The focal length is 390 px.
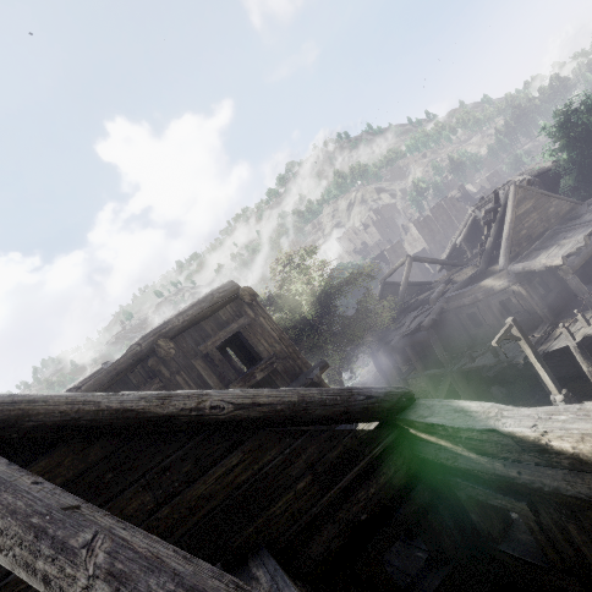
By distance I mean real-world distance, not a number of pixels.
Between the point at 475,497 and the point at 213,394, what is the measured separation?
330 centimetres

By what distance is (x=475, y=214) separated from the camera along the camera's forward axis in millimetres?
33506

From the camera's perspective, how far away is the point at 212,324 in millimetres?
9289

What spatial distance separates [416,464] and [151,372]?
5993 mm

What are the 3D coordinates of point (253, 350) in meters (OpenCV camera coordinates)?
(-1.01, 1.36, 9.51)

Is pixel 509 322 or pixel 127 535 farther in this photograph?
pixel 509 322

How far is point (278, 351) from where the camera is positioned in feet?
31.5

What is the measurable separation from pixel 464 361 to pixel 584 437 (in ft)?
59.7

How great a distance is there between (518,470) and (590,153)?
110 ft

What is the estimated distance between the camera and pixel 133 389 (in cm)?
839

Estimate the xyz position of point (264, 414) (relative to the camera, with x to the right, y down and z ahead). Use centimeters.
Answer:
(-34, 130, 423)

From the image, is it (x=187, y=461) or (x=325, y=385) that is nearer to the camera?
(x=187, y=461)

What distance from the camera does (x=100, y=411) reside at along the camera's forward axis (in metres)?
3.77

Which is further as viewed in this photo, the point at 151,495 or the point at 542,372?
the point at 542,372

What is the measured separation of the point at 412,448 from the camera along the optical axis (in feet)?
15.7

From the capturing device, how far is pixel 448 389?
69.4 feet

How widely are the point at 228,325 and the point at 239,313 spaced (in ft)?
1.39

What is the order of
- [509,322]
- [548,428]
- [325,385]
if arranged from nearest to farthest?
[548,428]
[325,385]
[509,322]

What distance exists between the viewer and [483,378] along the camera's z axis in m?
21.4

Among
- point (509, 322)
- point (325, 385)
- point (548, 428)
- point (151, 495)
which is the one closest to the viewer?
point (548, 428)

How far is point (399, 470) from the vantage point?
4686 millimetres

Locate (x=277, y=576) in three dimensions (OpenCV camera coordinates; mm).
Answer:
(-168, 2450, 3243)

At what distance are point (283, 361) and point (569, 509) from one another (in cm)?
696
